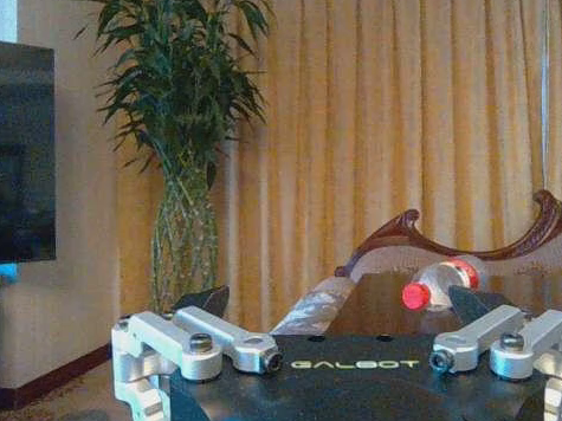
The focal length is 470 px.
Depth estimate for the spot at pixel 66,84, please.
8.4 feet
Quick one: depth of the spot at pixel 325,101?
8.6 feet
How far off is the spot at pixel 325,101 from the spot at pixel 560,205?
4.4 feet
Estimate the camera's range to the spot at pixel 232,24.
8.9 feet
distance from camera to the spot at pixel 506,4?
7.7 feet
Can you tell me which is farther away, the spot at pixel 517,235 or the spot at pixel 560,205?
The spot at pixel 517,235
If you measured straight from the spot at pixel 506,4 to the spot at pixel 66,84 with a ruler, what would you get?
7.9 feet
